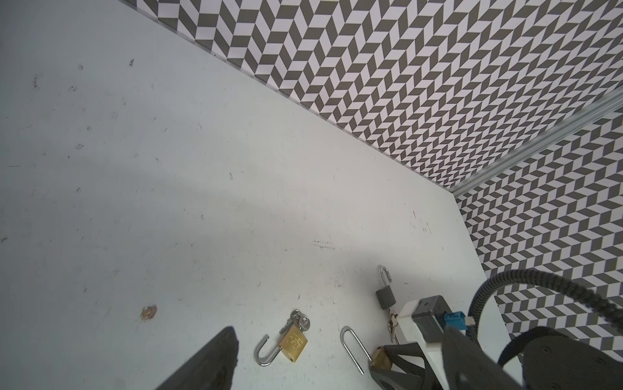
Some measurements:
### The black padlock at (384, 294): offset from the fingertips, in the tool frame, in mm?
81 millimeters right / 182 millimeters down / 203 millimeters forward

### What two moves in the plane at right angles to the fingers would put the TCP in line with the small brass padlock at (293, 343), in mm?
47 millimeters left / 140 millimeters down

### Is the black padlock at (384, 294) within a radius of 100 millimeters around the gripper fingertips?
nope

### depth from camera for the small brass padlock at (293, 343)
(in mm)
241 millimeters

